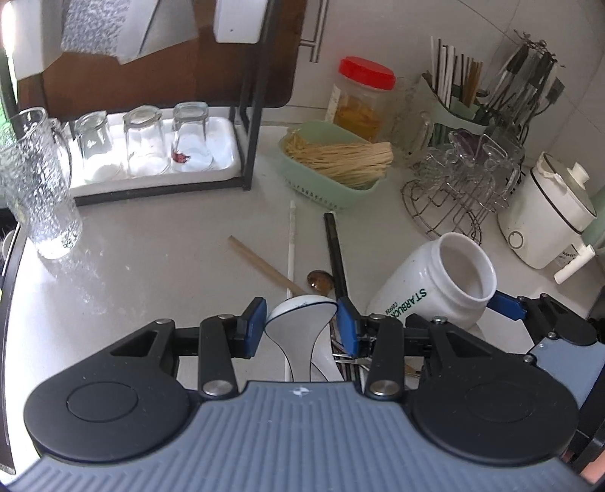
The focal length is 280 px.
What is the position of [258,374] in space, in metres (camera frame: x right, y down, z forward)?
(-0.039, 0.123, 0.231)

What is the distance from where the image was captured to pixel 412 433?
0.043 metres

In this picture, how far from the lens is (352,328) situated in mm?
108

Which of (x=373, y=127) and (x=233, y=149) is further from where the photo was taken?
(x=373, y=127)

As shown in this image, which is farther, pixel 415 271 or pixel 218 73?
pixel 218 73

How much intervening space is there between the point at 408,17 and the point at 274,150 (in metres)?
0.342

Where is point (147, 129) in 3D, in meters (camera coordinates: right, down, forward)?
(-0.194, -0.137, 0.300)

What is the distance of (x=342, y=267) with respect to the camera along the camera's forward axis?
1.051ft

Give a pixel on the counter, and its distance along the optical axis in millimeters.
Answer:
(151,265), 270 millimeters

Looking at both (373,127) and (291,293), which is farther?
(373,127)

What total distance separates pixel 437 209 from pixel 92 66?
1.850 feet

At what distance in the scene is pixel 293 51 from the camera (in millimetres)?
323

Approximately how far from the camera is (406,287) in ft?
0.728

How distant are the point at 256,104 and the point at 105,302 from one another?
10.26 inches

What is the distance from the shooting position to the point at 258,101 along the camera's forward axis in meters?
0.274

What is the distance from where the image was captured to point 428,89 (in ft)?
1.383

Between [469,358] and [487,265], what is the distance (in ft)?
0.610

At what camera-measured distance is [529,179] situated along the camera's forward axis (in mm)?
400
